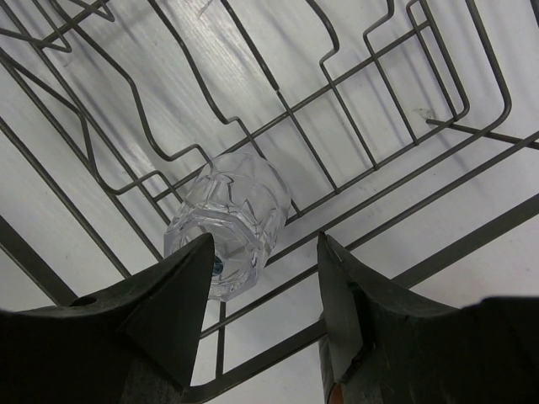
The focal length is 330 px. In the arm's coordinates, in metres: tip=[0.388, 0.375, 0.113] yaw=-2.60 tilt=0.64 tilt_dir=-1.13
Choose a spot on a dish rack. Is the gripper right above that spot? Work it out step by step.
Dish rack: at (56, 41)
Where the gripper would land: (263, 235)
Gap right in the picture ~ -0.128 m
Gap up in the picture ~ 0.104 m
Picture right, in the arm's axes = (cos(yaw), sin(yaw)) = (cos(-2.60), sin(-2.60)) = (-0.857, -0.516)
Picture up, in the arm's axes = (-sin(yaw), cos(yaw)) = (0.516, -0.857)
Move = gap right * picture right + gap up * picture up = -0.128 * (-0.857, -0.516) + 0.104 * (0.516, -0.857) = (0.163, -0.023) m
New position = tip + move = (0.388, 0.375) + (0.163, -0.023) = (0.551, 0.352) m
Length of the move = sqrt(0.163**2 + (-0.023)**2) = 0.165 m
Lined up (within 0.02 m)? 0.165 >= 0.02, so no
